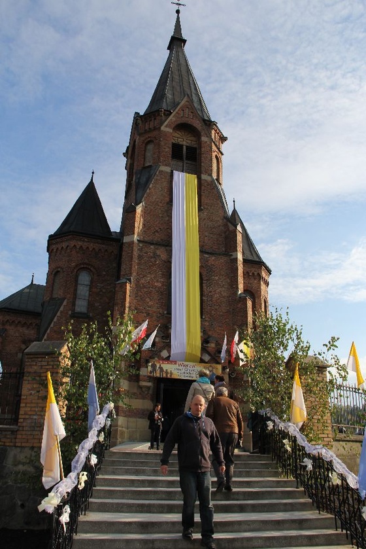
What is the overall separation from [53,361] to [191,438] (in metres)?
4.96

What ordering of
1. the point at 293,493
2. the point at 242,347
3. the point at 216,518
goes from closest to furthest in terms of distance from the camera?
the point at 216,518
the point at 293,493
the point at 242,347

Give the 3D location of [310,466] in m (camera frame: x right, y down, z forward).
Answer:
(2.19, 3.29, 8.20)

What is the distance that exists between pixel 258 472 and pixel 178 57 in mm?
28085

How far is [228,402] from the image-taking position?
8.48 m

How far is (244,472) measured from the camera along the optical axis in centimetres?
937

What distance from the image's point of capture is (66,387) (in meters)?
10.1

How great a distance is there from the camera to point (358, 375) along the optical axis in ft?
38.7

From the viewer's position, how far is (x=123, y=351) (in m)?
12.2

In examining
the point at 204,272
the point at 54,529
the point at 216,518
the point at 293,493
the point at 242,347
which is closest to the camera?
the point at 54,529

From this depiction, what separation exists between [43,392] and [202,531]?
518 cm

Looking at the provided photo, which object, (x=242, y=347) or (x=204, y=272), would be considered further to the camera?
(x=204, y=272)

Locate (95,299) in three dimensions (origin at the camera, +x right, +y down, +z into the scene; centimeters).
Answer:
(-394, 112, 2164)

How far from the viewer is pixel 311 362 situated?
1173 cm

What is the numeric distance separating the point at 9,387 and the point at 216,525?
6.55 m

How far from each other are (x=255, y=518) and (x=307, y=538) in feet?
2.53

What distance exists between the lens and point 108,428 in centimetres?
1046

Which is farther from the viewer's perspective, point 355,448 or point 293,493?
point 355,448

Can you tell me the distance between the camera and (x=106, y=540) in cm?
602

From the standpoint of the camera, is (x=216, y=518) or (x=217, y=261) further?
(x=217, y=261)

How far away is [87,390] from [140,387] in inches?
320

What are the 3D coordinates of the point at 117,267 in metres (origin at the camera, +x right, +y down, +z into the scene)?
(-3.06, -0.31, 22.56)

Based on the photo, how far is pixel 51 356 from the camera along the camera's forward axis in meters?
10.3
